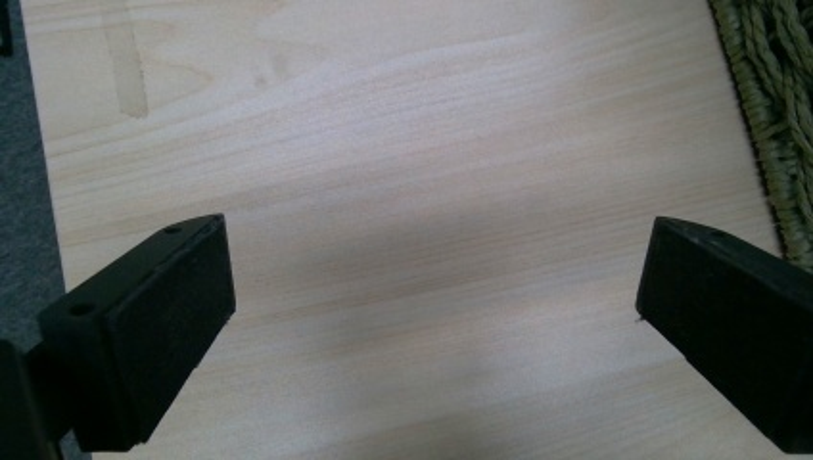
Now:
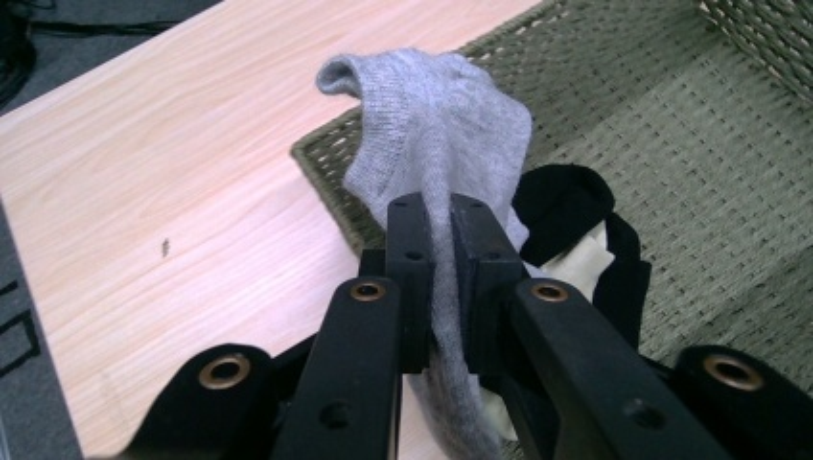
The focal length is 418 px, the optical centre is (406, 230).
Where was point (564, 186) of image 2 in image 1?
out of view
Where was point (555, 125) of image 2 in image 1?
out of view
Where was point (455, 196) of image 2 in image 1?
moved
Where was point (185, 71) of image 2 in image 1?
out of view
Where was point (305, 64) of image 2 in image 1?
out of view
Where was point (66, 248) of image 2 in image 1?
out of view
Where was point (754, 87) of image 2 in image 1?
out of view
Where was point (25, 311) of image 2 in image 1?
out of view
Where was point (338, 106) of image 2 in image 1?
out of view
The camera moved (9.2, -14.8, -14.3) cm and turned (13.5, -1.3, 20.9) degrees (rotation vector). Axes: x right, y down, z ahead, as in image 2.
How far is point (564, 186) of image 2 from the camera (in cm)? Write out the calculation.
In image 1: out of view, so can't triangulate
Estimated depth ≈ 32.0 cm
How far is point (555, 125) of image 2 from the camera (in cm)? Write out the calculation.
In image 1: out of view, so can't triangulate
Estimated depth ≈ 35.2 cm
